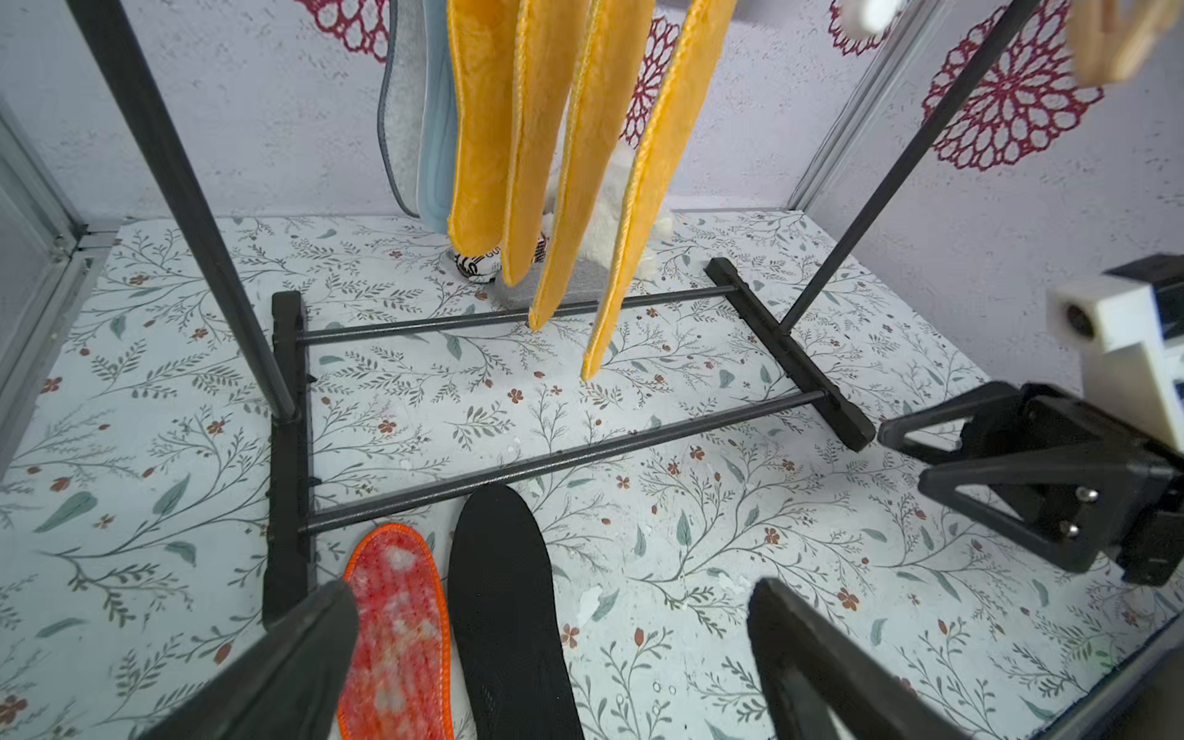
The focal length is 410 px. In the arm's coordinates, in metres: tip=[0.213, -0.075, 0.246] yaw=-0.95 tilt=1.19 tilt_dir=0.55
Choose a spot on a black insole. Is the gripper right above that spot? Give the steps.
Black insole: at (499, 563)
Going straight down, the gripper lands at: (501, 697)
Gap right in the image ≈ -0.009 m
Gap up in the image ≈ 0.075 m
Image right, in the arm's axes = (cos(yaw), sin(yaw)) = (cos(-0.95), sin(-0.95)) = (0.582, -0.813)
Image up, in the arm's axes = (-sin(yaw), cos(yaw)) = (0.813, 0.582)
Move = gap right · image right + gap up · image up = -0.009 · (0.582, -0.813) + 0.075 · (0.813, 0.582) = (0.056, 0.051) m
Target = tip + move = (0.213, -0.075) + (0.056, 0.051) = (0.269, -0.024) m
Length of the move = √(0.056² + 0.051²) = 0.076 m
Lined up (within 0.02 m)? 0.076 ≥ 0.02, so no
